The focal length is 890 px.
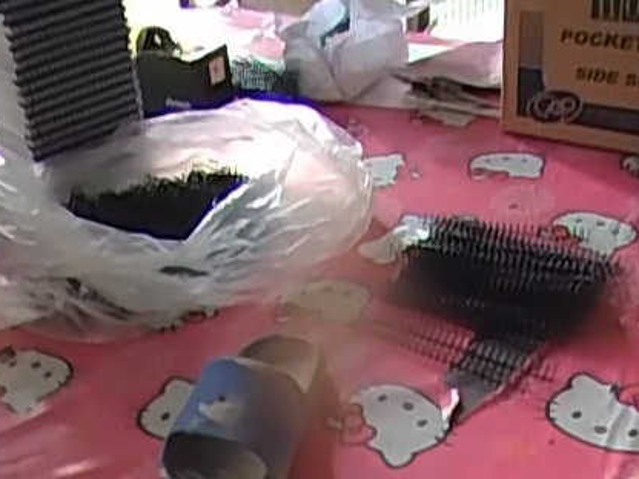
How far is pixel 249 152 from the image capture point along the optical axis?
100.3 centimetres

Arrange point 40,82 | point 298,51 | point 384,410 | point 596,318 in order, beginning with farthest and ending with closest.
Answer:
point 298,51
point 40,82
point 596,318
point 384,410

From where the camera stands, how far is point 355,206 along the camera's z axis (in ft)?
2.803

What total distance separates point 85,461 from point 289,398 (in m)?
0.154

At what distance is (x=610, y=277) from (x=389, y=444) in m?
0.272

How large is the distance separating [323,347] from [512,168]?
0.420 m

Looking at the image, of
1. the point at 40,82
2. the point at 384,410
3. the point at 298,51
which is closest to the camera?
the point at 384,410

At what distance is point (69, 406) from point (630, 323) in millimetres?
445

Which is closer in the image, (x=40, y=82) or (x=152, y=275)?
(x=152, y=275)

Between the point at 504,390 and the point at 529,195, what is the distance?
12.82 inches

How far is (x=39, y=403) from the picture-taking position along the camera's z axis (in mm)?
680

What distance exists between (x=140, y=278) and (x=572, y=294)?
1.162ft

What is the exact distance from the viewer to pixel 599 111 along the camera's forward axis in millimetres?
1032

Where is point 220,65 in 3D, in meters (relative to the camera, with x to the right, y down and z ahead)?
(-0.136, -0.239, 1.220)

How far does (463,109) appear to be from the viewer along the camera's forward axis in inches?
47.26

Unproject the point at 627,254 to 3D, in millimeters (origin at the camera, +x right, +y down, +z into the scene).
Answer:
(275, 13, 808)

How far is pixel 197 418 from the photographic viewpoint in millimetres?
586

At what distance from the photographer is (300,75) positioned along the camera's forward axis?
135.6 centimetres

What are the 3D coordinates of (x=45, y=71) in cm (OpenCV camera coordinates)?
(-31.7, -19.4, 101.9)

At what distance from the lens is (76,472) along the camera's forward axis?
0.618 m

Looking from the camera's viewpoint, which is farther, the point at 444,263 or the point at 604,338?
the point at 444,263

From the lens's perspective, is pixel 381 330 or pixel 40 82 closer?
pixel 381 330

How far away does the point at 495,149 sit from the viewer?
1.070 meters
